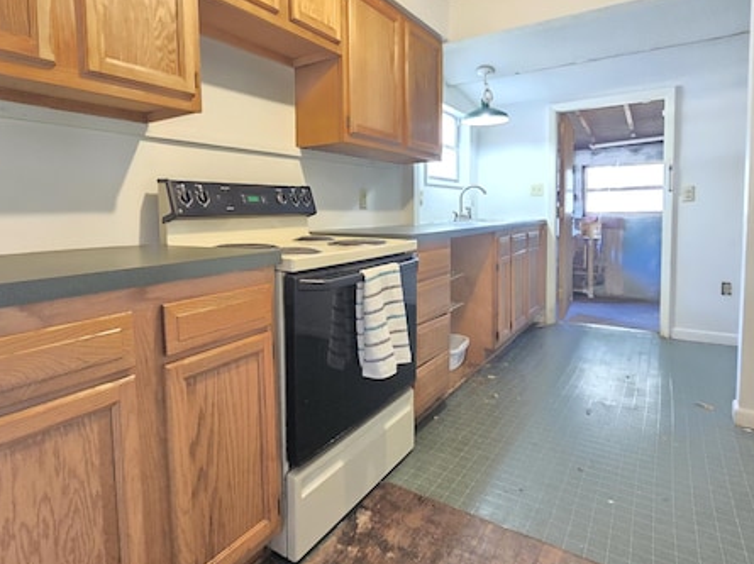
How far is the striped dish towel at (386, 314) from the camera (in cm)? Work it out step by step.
Opposite edges: (373, 266), (387, 379)
Actual span ≈ 37.7 cm
Span in the image = √((387 - 373)² + (379 - 266)²) = 114 px
Focal length ≈ 440 px
Distance from the camera = focal length × actual span / span in the image = 440 × 37.7 / 114 = 145.5 cm
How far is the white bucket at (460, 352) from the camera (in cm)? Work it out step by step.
Opposite edges: (457, 333), (456, 369)
Actual span ≈ 21.0 cm
Span in the image = √((457 - 456)² + (369 - 333)²) = 36 px
Distance from the camera = focal length × actual span / span in the image = 440 × 21.0 / 36 = 256.7 cm
